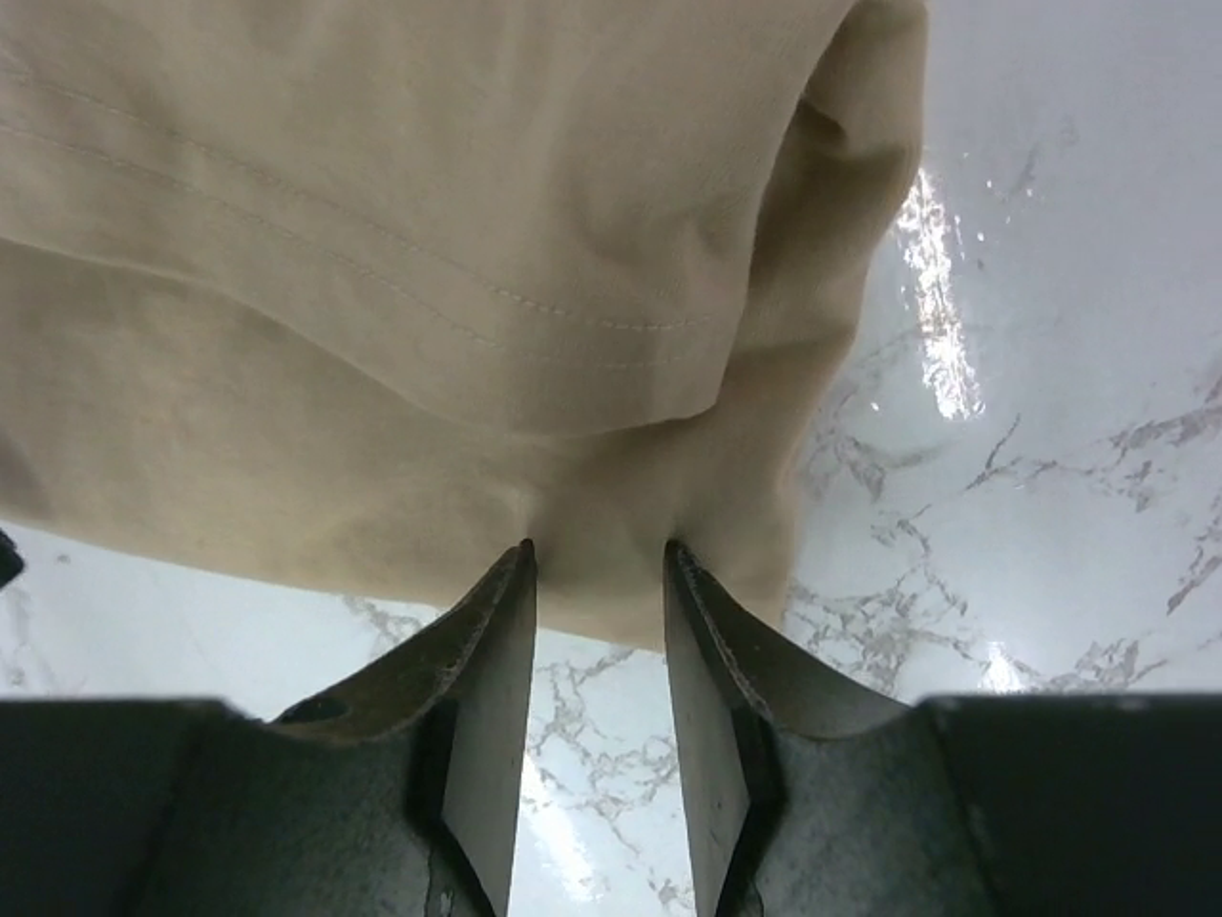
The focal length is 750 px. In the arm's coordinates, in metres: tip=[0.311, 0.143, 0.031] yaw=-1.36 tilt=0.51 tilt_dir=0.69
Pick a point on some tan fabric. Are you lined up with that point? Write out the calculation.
Tan fabric: pixel (388, 287)
Where the gripper would land: (597, 565)
Gap right in the image ≈ -0.024 m
Gap up in the image ≈ 0.058 m
Image right, in the arm's axes = (cos(yaw), sin(yaw)) = (cos(-1.36), sin(-1.36)) = (0.209, -0.978)
Image up, in the arm's axes = (-sin(yaw), cos(yaw)) = (0.978, 0.209)
Move = gap right × image right + gap up × image up = -0.024 × (0.209, -0.978) + 0.058 × (0.978, 0.209) = (0.052, 0.036) m
New position = tip + move = (0.311, 0.143) + (0.052, 0.036) = (0.363, 0.179) m
Length of the move = √(0.052² + 0.036²) = 0.063 m
Lined up (within 0.02 m)? 0.063 ≥ 0.02, so no
